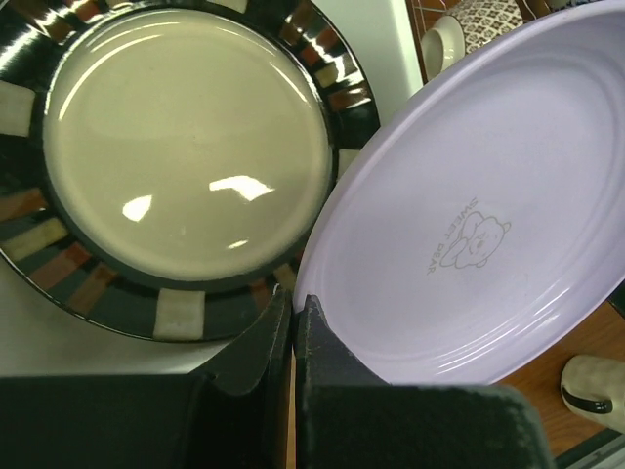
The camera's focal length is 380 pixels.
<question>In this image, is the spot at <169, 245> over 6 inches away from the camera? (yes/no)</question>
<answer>yes</answer>
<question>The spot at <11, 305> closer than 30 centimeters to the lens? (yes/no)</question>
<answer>yes</answer>
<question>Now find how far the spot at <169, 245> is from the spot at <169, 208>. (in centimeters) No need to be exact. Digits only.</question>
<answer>2</answer>
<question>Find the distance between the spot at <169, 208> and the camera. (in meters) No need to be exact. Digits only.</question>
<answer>0.21</answer>
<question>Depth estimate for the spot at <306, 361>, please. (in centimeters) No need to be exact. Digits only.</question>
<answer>8</answer>
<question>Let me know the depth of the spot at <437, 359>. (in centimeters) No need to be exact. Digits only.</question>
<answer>20</answer>
